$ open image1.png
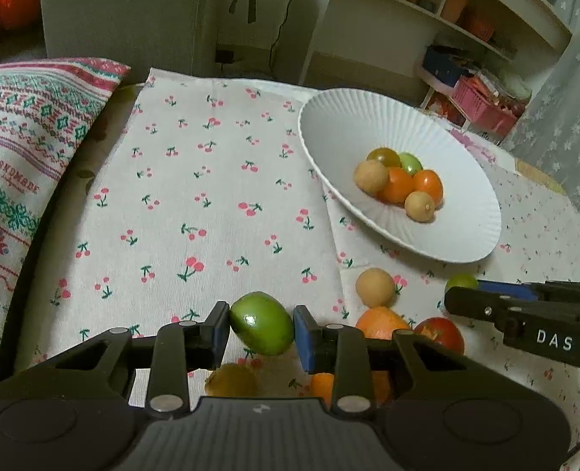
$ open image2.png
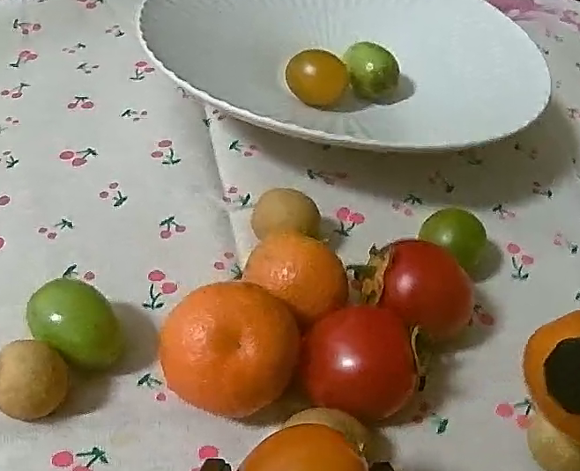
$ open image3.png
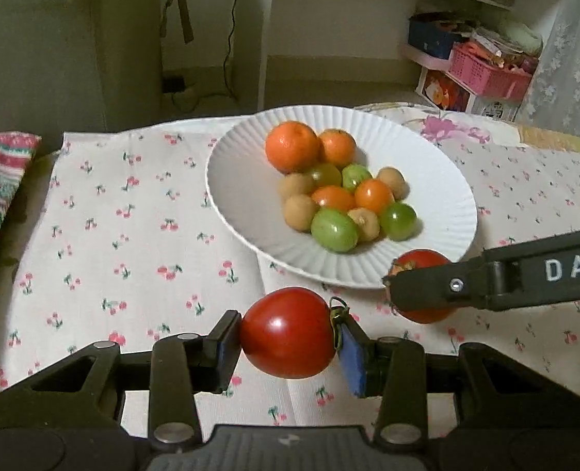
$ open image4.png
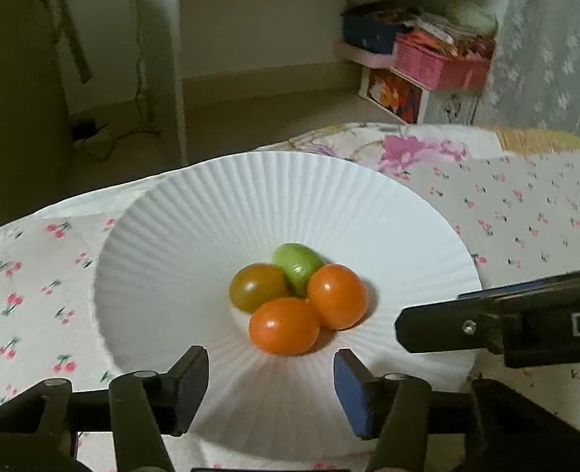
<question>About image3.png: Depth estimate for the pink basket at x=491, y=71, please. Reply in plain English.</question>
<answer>It's about 987 mm away.</answer>
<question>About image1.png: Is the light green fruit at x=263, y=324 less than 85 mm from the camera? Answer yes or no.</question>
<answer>no</answer>
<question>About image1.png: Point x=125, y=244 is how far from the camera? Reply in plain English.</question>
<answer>190 mm from the camera.</answer>
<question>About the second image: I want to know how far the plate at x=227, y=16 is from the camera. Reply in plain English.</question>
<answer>The depth is 356 mm.</answer>
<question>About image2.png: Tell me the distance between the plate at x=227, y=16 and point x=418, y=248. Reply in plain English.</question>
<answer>I'd say 199 mm.</answer>
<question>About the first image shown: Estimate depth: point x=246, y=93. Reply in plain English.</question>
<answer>The camera is 315 mm from point x=246, y=93.</answer>
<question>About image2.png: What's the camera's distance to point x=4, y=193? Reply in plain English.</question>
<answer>Depth: 275 mm.</answer>
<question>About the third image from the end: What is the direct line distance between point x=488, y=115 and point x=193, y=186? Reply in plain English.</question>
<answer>Roughly 141 mm.</answer>
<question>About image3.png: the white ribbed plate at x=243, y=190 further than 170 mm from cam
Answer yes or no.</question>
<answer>yes</answer>
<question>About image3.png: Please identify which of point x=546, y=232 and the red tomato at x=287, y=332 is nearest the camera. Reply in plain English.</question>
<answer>The red tomato at x=287, y=332 is nearer.</answer>
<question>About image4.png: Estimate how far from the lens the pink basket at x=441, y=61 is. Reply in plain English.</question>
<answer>I'd say 1001 mm.</answer>
